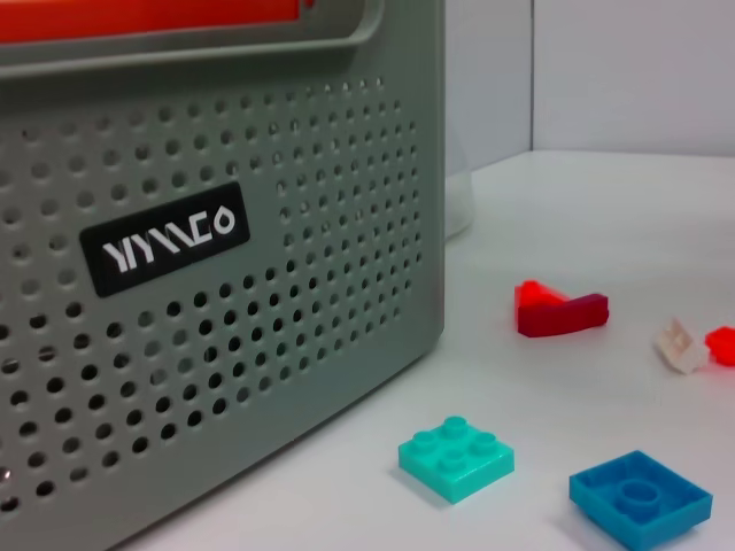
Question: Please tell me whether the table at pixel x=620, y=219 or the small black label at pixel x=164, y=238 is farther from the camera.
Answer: The table

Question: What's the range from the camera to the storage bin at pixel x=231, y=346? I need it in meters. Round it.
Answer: 0.25 m

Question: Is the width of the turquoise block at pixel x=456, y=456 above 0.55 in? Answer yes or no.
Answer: Yes

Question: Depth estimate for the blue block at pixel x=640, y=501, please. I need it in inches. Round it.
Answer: 9 in

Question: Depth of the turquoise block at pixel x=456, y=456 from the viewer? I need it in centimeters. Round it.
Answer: 26 cm

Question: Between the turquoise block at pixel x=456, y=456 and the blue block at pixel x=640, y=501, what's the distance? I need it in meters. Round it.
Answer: 0.06 m

